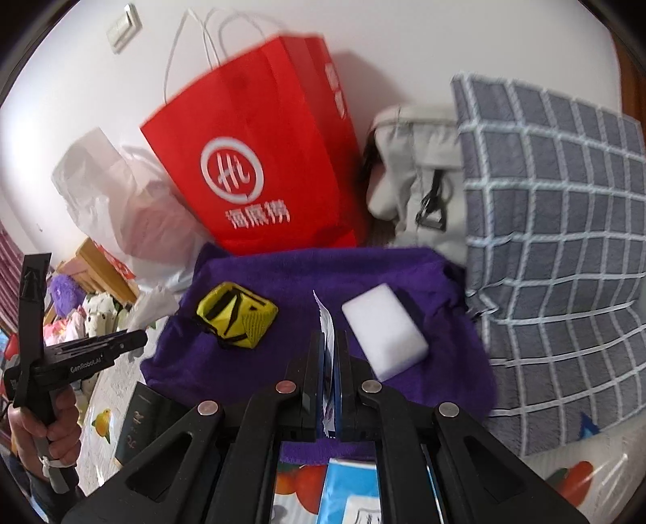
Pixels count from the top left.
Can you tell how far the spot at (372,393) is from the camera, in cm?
6.9
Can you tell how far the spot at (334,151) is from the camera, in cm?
23.1
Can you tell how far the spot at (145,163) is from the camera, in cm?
31.7
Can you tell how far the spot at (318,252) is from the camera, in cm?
29.6
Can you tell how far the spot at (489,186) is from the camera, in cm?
14.0
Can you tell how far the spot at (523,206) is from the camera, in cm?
13.6
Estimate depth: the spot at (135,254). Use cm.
29.1
